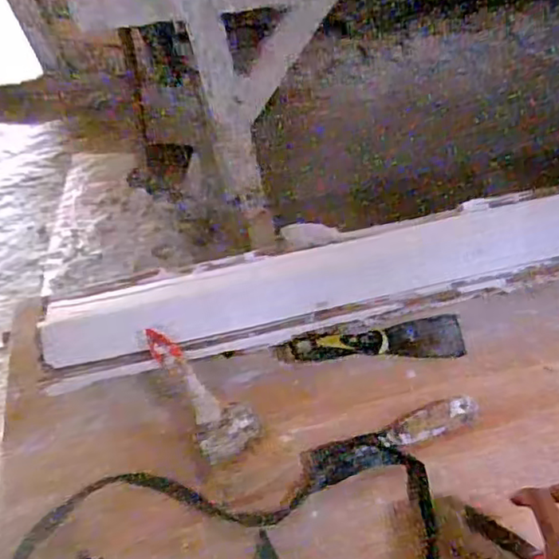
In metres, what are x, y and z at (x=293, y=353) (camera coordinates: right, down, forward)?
(0.017, 0.084, 0.690)

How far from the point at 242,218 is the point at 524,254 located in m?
1.082

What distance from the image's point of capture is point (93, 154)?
2249 millimetres

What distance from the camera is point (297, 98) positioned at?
1522mm

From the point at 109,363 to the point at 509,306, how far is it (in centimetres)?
43.8

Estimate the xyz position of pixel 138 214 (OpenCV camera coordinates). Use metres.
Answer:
(-0.446, -0.202, 2.155)

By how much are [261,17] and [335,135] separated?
29.4 centimetres

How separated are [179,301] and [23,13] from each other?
1916mm

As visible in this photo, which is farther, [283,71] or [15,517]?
[283,71]

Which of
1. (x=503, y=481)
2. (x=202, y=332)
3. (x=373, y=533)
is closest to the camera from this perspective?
(x=373, y=533)

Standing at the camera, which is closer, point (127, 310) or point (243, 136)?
point (127, 310)

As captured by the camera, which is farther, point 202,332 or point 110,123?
point 110,123

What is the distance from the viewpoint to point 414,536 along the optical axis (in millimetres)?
544

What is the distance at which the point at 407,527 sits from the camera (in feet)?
1.803

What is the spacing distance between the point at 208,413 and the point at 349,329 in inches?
7.13

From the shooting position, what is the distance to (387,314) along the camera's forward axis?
69.5 cm

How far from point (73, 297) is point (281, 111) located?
949 mm

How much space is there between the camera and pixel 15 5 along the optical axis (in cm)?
228.8

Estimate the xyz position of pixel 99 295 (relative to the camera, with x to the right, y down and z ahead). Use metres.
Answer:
(-0.195, 0.021, 0.730)

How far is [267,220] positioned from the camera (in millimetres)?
1690

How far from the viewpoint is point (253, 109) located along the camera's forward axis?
1.565m

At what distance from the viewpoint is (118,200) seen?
2.176 metres

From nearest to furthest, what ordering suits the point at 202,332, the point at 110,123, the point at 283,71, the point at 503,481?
1. the point at 503,481
2. the point at 202,332
3. the point at 283,71
4. the point at 110,123
